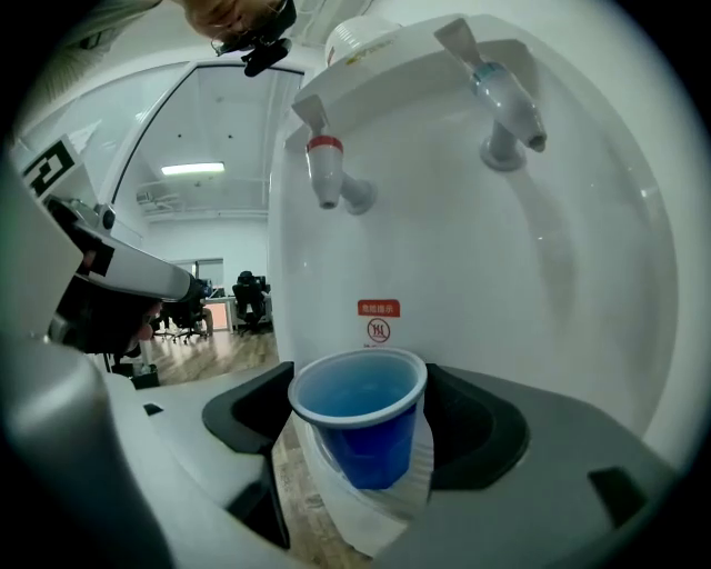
(1) Camera distance of the spot at pixel (224, 290) (m)?
Solution: 3.35 m.
(2) How far is the spot at pixel (220, 153) from me, looking through this camera (m)?
Solution: 2.28 m.
(3) What's the range from the camera to the spot at pixel (261, 343) (m)?
Solution: 2.18 m.
(4) What's the depth to the spot at pixel (233, 330) (m)?
Solution: 3.06 m.
(5) Which is further into the scene, the spot at pixel (206, 326) or the spot at pixel (216, 231)?
Solution: The spot at pixel (216, 231).
(6) Need depth of the spot at pixel (229, 315) from the camera. Give it in m.
Solution: 2.98 m.
